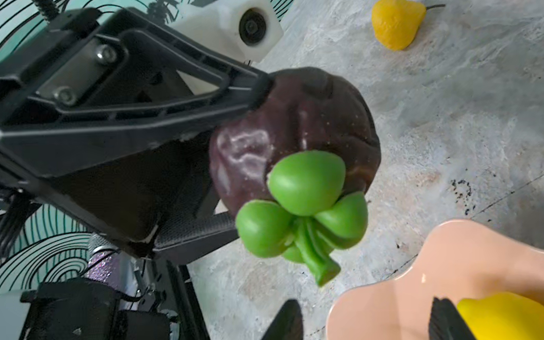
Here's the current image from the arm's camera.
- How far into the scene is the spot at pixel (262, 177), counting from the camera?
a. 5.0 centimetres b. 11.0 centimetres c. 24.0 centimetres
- b
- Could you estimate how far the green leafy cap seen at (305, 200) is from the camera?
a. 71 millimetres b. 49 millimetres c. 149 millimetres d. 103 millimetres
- d
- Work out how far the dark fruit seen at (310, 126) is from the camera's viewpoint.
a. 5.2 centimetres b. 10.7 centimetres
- b
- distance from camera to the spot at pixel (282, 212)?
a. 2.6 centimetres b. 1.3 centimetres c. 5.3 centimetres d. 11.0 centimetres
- d
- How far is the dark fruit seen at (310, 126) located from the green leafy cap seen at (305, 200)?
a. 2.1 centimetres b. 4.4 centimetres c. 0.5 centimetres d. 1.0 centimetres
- a
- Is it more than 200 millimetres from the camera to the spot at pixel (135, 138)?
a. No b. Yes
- a
